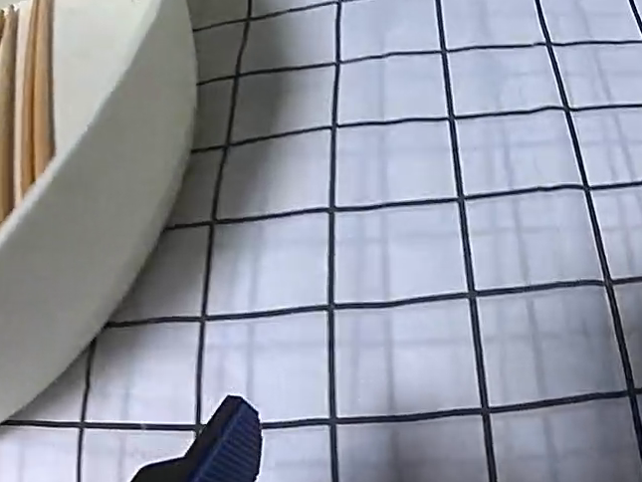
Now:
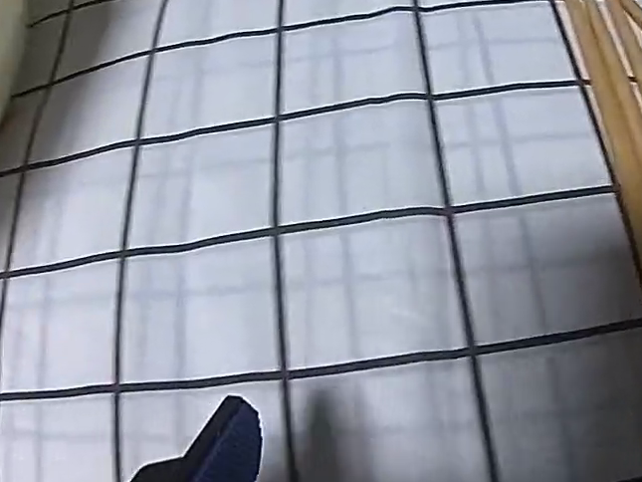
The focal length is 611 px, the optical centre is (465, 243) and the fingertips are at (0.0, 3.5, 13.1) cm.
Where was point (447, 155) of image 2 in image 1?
[605, 238]
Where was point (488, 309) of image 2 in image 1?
[641, 361]
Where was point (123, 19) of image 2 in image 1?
[296, 92]
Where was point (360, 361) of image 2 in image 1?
[547, 399]
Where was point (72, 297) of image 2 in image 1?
[276, 342]
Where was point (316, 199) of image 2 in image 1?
[503, 270]
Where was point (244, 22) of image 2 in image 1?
[417, 108]
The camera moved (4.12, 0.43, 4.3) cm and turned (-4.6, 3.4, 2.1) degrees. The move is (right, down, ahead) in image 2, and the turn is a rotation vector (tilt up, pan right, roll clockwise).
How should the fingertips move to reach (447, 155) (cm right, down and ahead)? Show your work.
Same point in image 1: (605, 238)
Lens distortion: small
With the camera's turn undone = (605, 238) rotated by (4.6, -3.4, -2.1) degrees = (567, 185)
Shift in x = 567 − 447 = 120 px
Pixels from centre = 567 − 465 = 102 px
Depth = (focal length × move right − pixels from centre × move ahead) ÷ shift = (611 × 4.12 − 102 × 4.3) ÷ 120 = (2517.32 − 438.6) ÷ 120 = 2078.72 ÷ 120 = 17.3 cm
Right of the camera = (x − centre x) × depth ÷ focal length = (447 − 465) × 17.3 ÷ 611 = -0.5 cm
Down from the camera = (y − centre y) × depth ÷ focal length = (155 − 243) × 17.3 ÷ 611 = -2.5 cm
From the fingertips = (right, down, depth) − fingertips = (-0.5, -2.5, 17.3) − (0.0, 3.5, 13.1) = (-0.5, -6.0, 4.2) cm
Between the fingers? no
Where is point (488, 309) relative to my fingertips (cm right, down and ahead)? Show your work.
Same point in image 1: (641, 361)
Lens distortion: too large to triangulate
Estimated depth ≈ 15.1 cm
Right of the camera = (x − centre x) × depth ÷ focal length = (488 − 465) × 15.1 ÷ 611 = 0.6 cm
Down from the camera = (y − centre y) × depth ÷ focal length = (309 − 243) × 15.1 ÷ 611 = 1.6 cm
From the fingertips = (right, down, depth) − fingertips = (0.6, 1.6, 15.1) − (0.0, 3.5, 13.1) = (0.6, -1.9, 2.0) cm
Between the fingers? no
